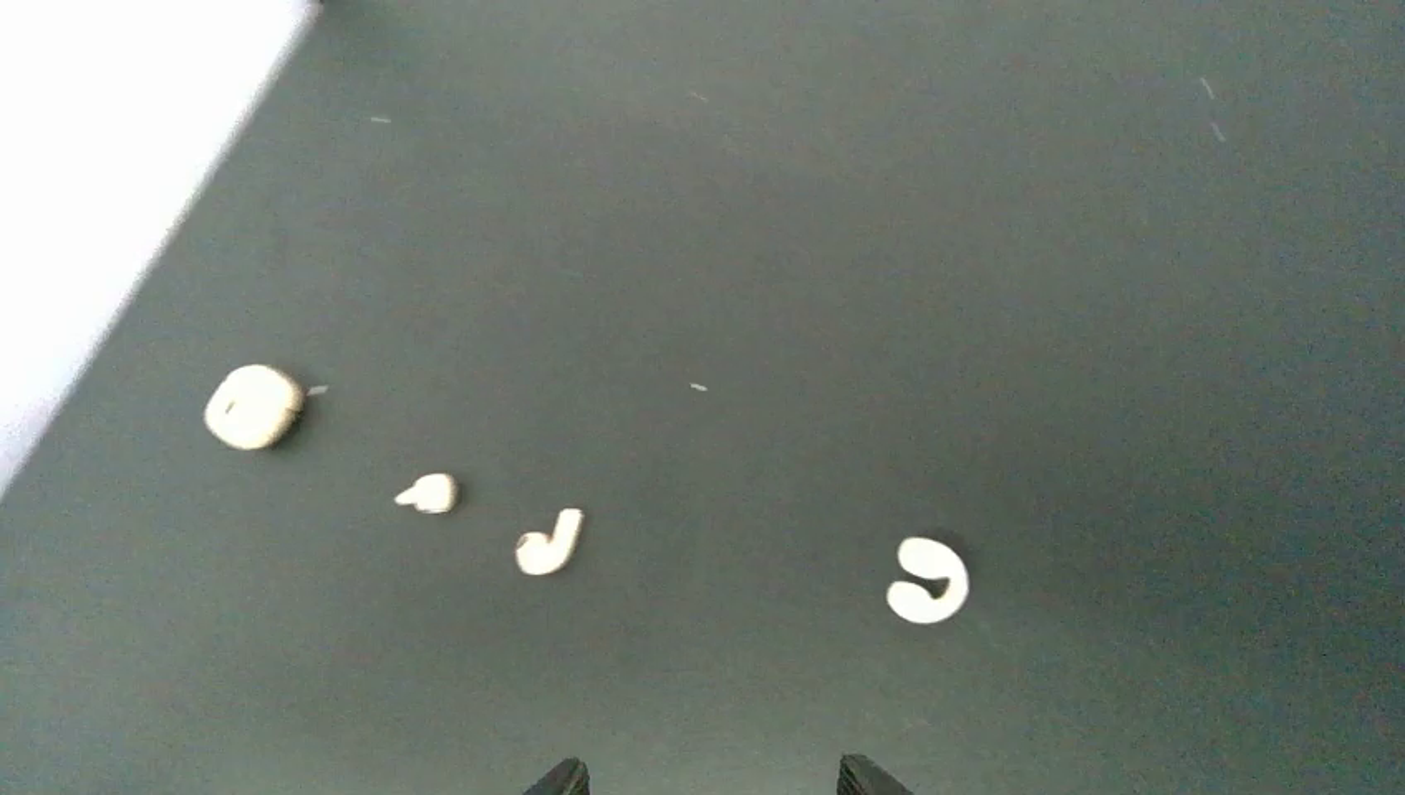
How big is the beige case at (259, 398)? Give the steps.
Actual size: about 5.0 cm
Opposite edges: (227, 444), (278, 371)
Apparent size = sqrt((278 - 227)^2 + (444 - 371)^2) = 89 px
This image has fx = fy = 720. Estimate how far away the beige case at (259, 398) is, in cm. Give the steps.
Distance = focal length * actual size / apparent size = 720 * 5.0 / 89 = 40.4 cm
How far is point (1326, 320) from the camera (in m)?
0.236
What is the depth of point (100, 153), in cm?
58.5
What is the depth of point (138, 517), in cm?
44.1
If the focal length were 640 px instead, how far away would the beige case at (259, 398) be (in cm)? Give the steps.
Distance = focal length * actual size / apparent size = 640 * 5.0 / 89 = 36.0 cm
